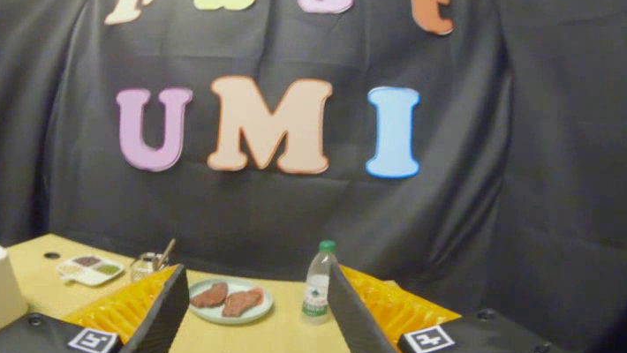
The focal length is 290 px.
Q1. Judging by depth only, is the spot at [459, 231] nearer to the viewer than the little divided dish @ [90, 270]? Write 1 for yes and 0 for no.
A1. 0

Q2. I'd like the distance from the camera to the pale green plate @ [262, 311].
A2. The distance from the camera to the pale green plate @ [262, 311] is 55.8 cm.

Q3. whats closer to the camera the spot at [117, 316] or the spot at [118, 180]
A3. Of the spot at [117, 316] and the spot at [118, 180], the camera is closer to the spot at [117, 316].

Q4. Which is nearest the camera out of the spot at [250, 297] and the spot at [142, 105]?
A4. Out of the spot at [250, 297] and the spot at [142, 105], closest to the camera is the spot at [250, 297].

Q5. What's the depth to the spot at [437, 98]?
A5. The scene depth at the spot at [437, 98] is 88.9 cm.

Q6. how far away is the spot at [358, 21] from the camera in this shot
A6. From where the picture was taken, the spot at [358, 21] is about 85.0 cm away.

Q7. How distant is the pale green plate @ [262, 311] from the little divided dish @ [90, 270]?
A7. The straight-line distance between the little divided dish @ [90, 270] and the pale green plate @ [262, 311] is 45.2 cm.

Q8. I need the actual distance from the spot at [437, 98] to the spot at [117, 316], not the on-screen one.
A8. The direct distance between the spot at [437, 98] and the spot at [117, 316] works out to 101.7 cm.

